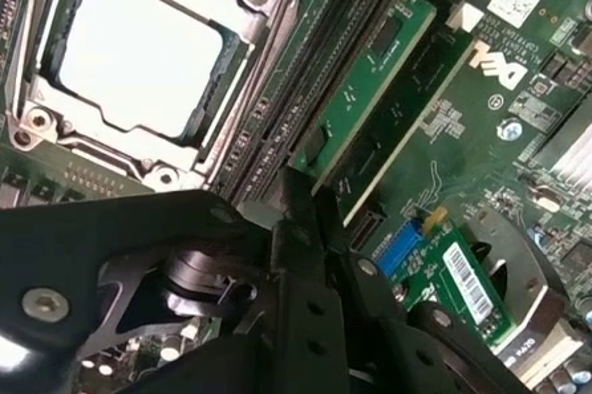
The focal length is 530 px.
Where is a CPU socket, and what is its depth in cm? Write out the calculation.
Location: (155, 31)
Edge pixels: (22, 25), (267, 72)
Size in the image = sqrt((267 - 22)^2 + (72 - 25)^2) = 249 px
True size: about 7.8 cm
Depth = focal length * true size / size in the image = 530 * 7.8 / 249 = 16.6 cm
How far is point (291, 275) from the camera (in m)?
0.108
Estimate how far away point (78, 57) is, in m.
0.164
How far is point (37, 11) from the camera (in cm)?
16.0
